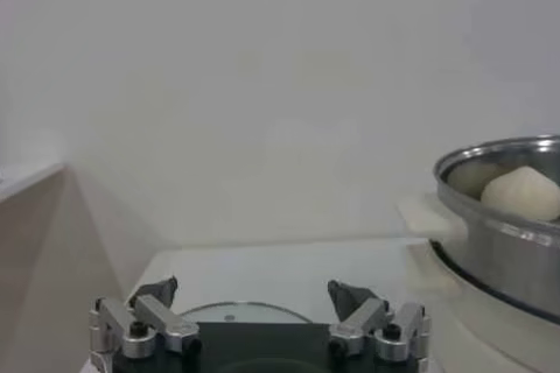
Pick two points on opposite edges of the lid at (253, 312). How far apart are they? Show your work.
Real size ~ 16.3 cm
Edges: (186, 311), (295, 313)
Size in pixels = sqrt((295 - 186)**2 + (313 - 311)**2) = 109 px
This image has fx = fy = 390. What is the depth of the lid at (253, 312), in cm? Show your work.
Distance = focal length * real size / size in pixels = 390 * 16.3 / 109 = 58.3 cm
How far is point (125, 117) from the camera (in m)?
0.723
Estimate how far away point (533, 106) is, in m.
0.624
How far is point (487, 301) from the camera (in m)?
0.316
